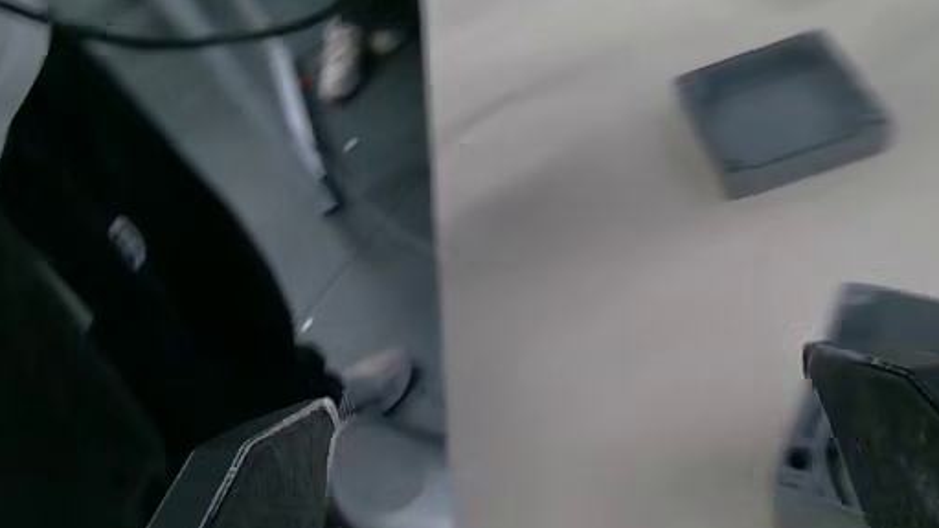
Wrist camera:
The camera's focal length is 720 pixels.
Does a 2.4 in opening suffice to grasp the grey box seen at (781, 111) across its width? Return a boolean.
False
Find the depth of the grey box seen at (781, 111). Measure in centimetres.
33.6 cm.
